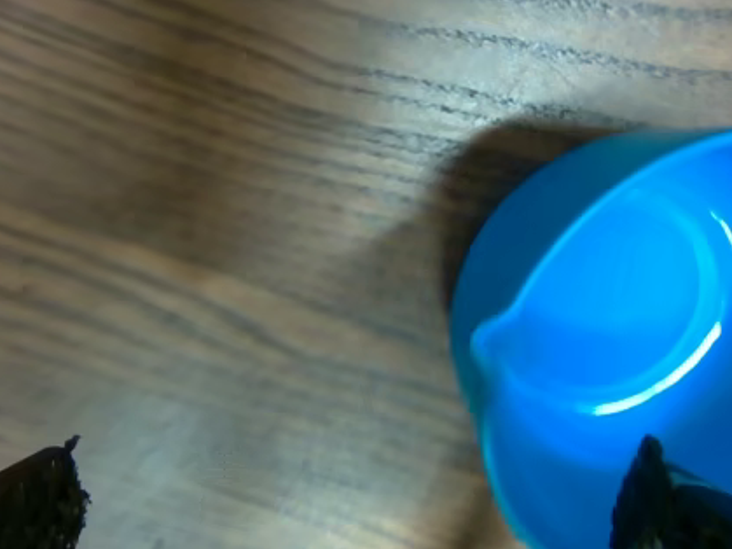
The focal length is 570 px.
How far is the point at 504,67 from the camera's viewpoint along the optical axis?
12.1 centimetres

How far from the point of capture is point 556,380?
5.50 inches

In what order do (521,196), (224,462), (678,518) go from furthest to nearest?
1. (224,462)
2. (521,196)
3. (678,518)

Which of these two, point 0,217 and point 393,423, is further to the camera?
point 393,423

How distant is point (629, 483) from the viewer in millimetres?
95

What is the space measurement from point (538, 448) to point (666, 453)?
0.105 feet

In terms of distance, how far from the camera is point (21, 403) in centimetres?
13.4

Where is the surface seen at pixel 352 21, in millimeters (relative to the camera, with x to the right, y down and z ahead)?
(-3, -51, 116)

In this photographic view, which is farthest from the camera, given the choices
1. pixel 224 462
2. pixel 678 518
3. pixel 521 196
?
pixel 224 462

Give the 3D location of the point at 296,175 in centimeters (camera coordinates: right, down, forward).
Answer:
(-1.5, -2.1, 12.4)

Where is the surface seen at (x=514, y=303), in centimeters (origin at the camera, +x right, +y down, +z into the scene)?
(2.2, 0.4, 8.4)

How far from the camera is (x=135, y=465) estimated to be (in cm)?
14.1

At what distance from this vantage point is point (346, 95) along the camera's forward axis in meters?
0.120

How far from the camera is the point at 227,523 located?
148 millimetres

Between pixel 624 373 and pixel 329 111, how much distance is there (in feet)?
0.312

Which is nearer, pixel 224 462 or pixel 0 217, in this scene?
pixel 0 217

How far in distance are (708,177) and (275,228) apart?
0.094 m

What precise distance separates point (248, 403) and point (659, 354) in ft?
0.334

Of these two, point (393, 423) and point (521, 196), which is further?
point (393, 423)

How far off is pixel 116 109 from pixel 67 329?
0.051 meters

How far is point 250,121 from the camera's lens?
0.120 metres

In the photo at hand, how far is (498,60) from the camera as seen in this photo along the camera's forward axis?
0.120 metres
